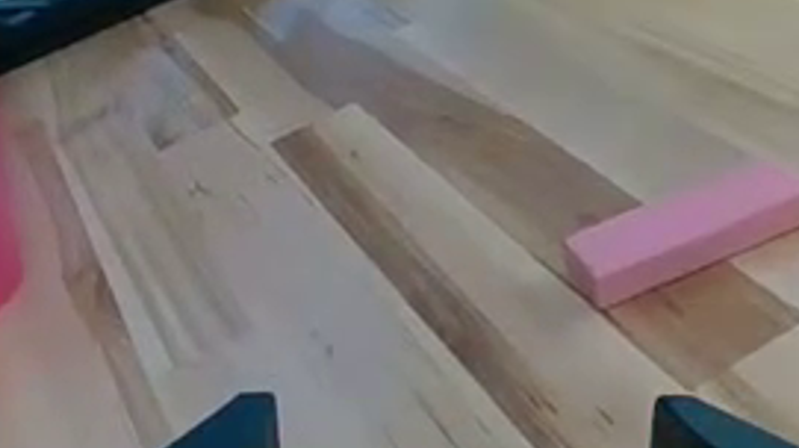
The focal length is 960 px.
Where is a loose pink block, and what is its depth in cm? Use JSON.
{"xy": [688, 231], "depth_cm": 29.4}
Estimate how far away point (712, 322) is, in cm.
28.3
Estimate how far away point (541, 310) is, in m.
0.31
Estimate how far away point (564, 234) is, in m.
0.33
